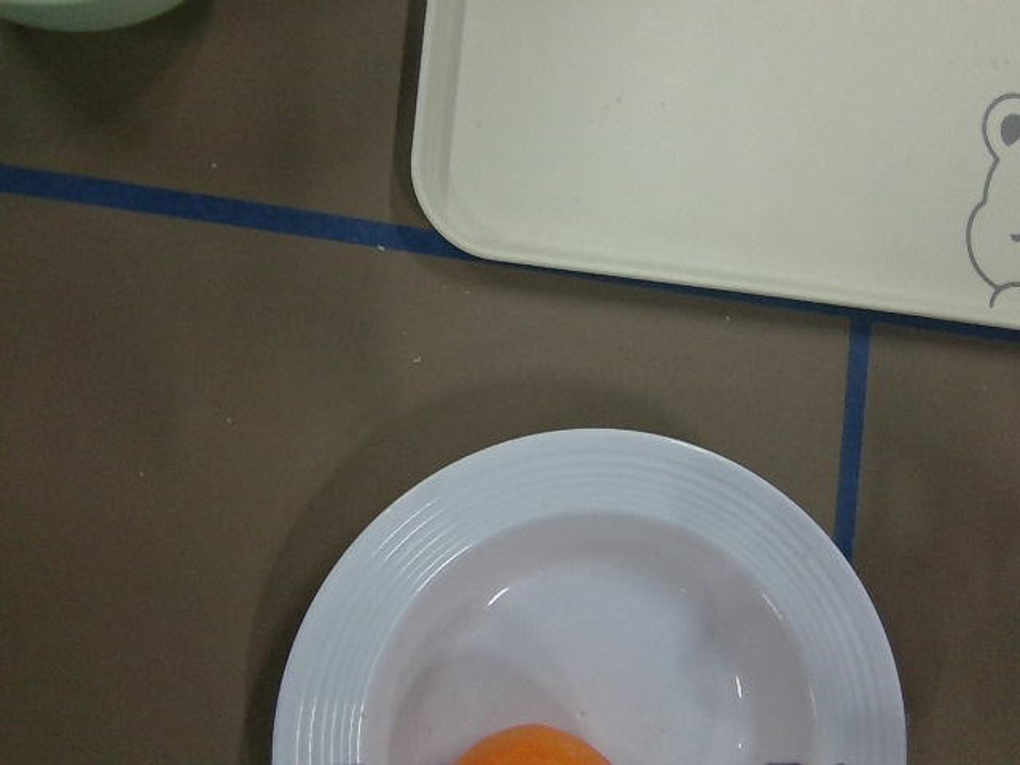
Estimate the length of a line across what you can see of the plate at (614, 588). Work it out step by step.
Real span ≈ 20.8 cm
Opposite edges: (316, 597), (866, 597)
Apparent span = 866 - 316 = 550 px
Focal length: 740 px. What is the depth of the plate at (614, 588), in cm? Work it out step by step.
Distance from the camera = focal length · real span / apparent span = 740 · 20.8 / 550 = 28.0 cm
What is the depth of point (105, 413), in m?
0.272
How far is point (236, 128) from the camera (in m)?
0.283
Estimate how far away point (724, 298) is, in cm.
31.5
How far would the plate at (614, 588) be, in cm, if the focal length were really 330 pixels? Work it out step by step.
Distance from the camera = focal length · real span / apparent span = 330 · 20.8 / 550 = 12.5 cm
